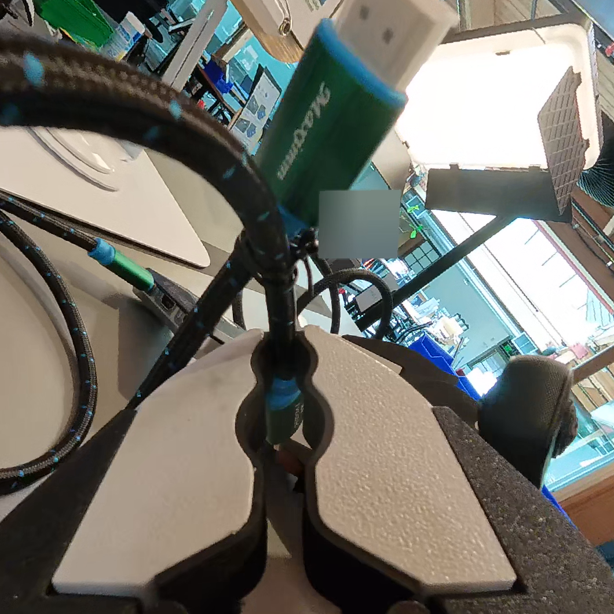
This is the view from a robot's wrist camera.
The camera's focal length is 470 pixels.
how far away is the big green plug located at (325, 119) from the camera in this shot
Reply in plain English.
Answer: 3.8 inches, roughly.
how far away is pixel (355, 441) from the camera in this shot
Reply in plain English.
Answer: 3.3 inches, roughly.
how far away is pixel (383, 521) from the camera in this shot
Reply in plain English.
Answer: 2.7 inches, roughly.
